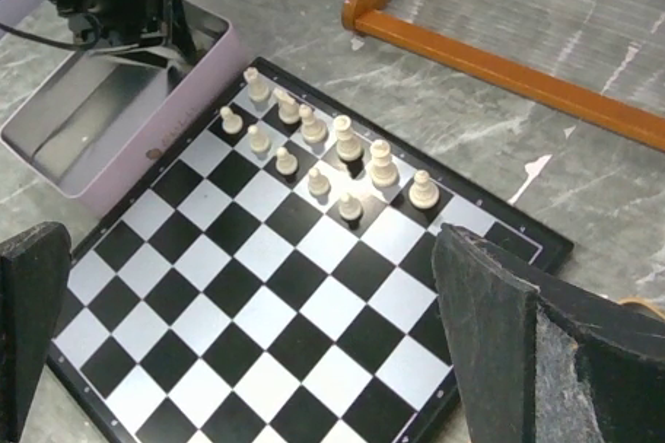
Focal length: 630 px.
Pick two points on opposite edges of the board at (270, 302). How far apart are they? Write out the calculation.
True span ≈ 27.5 cm
Opposite edges: (129, 195), (436, 428)
Apparent span = √((436 − 129)² + (428 − 195)²) = 385 px
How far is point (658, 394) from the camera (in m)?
0.063
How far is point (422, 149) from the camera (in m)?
0.468
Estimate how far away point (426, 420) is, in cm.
36.5
